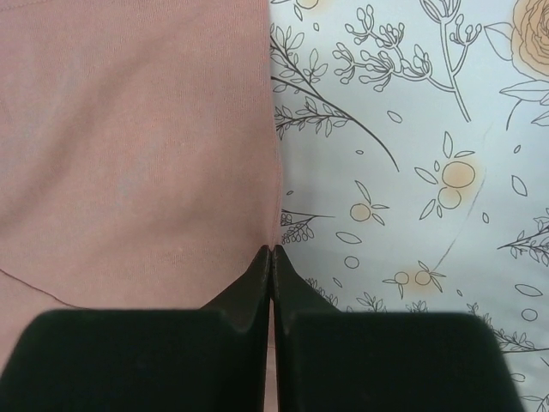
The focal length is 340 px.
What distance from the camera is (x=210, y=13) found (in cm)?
13.8

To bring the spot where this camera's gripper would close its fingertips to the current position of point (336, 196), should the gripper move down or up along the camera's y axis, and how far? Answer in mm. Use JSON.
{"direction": "up", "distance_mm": 25}

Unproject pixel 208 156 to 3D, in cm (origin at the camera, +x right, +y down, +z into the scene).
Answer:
(-2.9, -2.3, 14.9)

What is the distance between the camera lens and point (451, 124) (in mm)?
134

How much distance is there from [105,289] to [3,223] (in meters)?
0.060

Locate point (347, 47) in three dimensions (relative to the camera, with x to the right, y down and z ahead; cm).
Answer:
(2.9, -6.5, 13.4)

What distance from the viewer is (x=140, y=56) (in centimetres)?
14.4

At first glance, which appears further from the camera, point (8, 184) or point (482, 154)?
point (8, 184)

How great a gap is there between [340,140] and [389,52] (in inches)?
1.52

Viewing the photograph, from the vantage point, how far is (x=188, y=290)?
163 mm

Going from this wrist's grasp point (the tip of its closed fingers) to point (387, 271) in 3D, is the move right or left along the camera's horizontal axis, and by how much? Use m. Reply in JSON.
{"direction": "right", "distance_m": 0.051}

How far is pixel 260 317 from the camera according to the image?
7.4 cm

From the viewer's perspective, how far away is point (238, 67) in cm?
14.1

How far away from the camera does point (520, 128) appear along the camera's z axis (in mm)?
131

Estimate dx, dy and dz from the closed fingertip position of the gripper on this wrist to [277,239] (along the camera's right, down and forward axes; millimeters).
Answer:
(3, -6, 3)

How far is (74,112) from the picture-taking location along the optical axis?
0.495 ft

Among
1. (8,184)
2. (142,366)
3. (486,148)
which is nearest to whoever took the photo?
(142,366)

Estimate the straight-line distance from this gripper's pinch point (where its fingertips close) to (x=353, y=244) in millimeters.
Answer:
36

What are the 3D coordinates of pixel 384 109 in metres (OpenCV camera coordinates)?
(0.045, -0.041, 0.137)

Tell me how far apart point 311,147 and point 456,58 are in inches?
2.57

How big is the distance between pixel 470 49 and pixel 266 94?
0.267 ft

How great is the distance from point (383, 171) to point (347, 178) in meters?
0.015

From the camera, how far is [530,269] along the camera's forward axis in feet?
0.461

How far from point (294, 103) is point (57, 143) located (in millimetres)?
111

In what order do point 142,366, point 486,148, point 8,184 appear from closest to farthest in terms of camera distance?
point 142,366
point 486,148
point 8,184
